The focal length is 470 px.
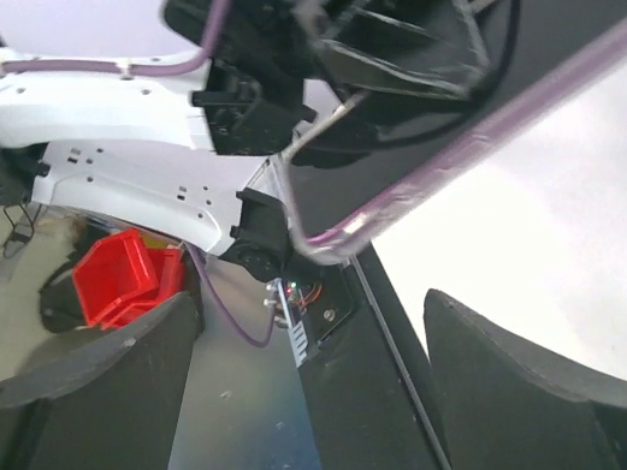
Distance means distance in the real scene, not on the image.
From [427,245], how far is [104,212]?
32.4 centimetres

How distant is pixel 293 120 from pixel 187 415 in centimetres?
57.8

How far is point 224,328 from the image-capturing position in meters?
0.74

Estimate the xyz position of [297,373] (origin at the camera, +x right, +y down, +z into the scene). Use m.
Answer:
(-0.019, 0.168, 0.565)

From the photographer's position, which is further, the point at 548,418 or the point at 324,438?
the point at 324,438

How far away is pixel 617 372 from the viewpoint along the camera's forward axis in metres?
0.31

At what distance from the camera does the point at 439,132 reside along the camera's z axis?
15.2cm

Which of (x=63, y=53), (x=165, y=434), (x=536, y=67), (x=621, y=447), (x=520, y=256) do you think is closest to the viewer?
(x=621, y=447)

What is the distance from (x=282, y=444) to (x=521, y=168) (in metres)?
0.40

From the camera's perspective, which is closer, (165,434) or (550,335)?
(165,434)

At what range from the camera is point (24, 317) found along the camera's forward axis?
260.3 cm

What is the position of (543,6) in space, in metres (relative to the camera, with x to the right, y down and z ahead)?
(0.077, -0.076, 0.157)

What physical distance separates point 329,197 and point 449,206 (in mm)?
347

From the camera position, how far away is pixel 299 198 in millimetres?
178

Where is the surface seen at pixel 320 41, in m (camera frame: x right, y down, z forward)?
(0.003, -0.081, 0.198)

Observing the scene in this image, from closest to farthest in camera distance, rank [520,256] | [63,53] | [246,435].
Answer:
[520,256], [246,435], [63,53]

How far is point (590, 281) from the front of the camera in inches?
13.75

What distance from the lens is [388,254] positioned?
0.53 m

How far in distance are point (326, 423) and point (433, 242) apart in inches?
8.82

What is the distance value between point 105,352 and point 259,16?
0.777ft

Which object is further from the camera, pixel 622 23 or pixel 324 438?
pixel 324 438

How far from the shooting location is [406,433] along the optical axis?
41.9 cm

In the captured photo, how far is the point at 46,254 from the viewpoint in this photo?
2.95 meters
